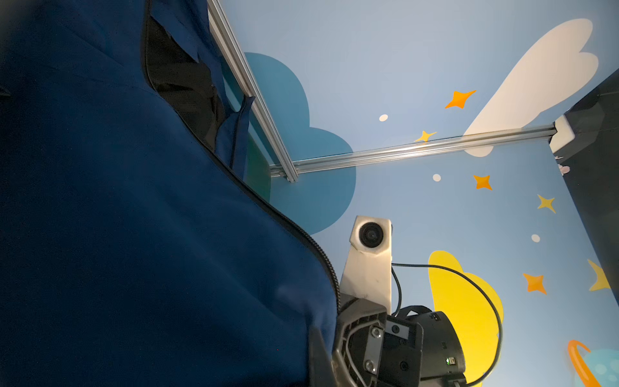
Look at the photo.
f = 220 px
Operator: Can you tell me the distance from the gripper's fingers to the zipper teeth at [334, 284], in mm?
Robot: 38
